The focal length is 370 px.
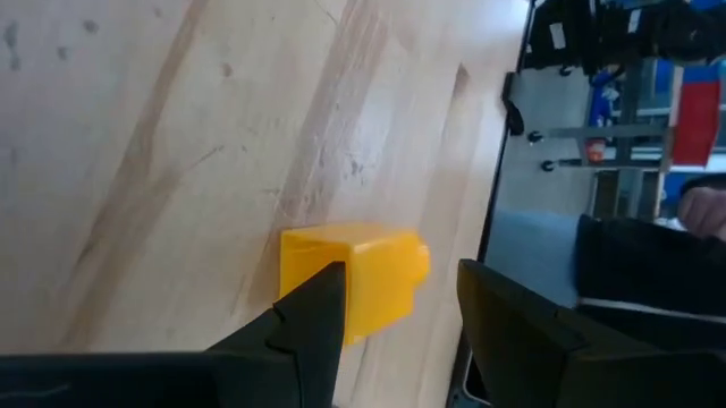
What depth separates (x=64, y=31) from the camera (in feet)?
0.224

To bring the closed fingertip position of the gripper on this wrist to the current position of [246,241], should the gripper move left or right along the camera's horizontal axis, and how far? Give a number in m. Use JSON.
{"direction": "left", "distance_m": 0.045}

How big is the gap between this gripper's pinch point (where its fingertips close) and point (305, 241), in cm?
3.0

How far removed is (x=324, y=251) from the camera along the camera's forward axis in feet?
0.355

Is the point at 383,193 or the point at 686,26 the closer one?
the point at 383,193

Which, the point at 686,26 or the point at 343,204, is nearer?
the point at 343,204

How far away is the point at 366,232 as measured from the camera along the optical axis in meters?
0.128

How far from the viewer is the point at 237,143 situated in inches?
3.96

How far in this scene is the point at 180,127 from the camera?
88mm

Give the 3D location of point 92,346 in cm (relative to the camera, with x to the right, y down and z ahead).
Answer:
(-6.0, 3.0, 8.0)

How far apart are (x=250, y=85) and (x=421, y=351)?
0.174 meters

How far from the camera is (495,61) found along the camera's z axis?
0.239m

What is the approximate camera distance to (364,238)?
11.6cm

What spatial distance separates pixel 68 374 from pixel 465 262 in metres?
0.089

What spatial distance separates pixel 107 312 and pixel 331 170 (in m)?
0.077

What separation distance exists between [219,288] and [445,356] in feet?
0.603

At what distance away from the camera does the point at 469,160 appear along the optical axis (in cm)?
22.8

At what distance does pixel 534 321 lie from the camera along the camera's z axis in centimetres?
6.7

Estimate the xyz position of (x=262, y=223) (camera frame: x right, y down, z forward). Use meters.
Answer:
(-0.031, 0.005, 0.111)

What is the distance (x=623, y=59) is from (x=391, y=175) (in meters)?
0.506

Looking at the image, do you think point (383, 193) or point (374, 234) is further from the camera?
point (383, 193)

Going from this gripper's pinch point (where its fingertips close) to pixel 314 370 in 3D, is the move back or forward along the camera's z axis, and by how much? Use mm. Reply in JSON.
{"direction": "back", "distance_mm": 39}

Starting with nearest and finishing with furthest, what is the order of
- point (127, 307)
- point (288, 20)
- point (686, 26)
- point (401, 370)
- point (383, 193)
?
point (127, 307)
point (288, 20)
point (383, 193)
point (401, 370)
point (686, 26)

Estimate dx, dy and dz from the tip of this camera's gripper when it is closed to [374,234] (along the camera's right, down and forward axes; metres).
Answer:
(-0.007, -0.010, 0.017)

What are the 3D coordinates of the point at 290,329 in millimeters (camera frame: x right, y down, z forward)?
(-13, 22, 65)

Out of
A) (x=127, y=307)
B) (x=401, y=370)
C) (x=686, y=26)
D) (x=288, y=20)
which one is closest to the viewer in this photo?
(x=127, y=307)
